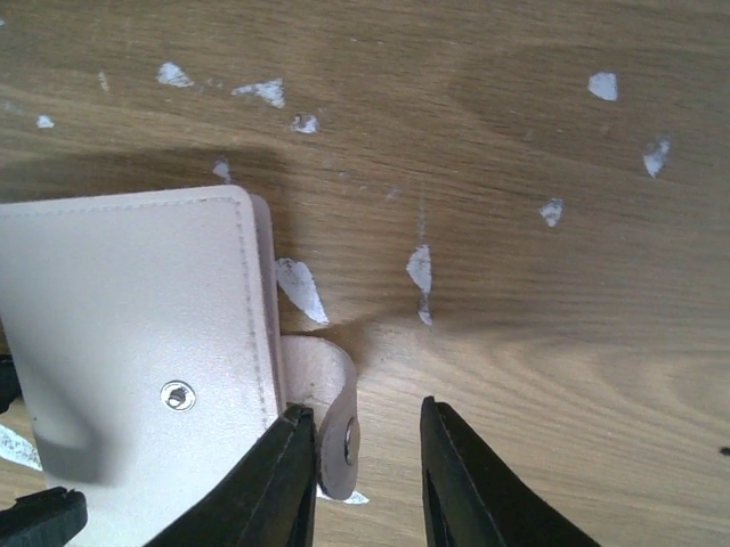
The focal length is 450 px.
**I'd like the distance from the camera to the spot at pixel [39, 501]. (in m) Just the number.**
0.104

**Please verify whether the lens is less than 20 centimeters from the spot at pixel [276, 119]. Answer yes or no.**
Yes

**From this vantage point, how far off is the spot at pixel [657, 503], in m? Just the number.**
0.136

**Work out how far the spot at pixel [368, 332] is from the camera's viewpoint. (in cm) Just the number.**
12.7

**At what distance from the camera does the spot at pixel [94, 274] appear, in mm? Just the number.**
110

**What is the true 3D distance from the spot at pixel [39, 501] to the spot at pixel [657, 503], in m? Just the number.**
0.170

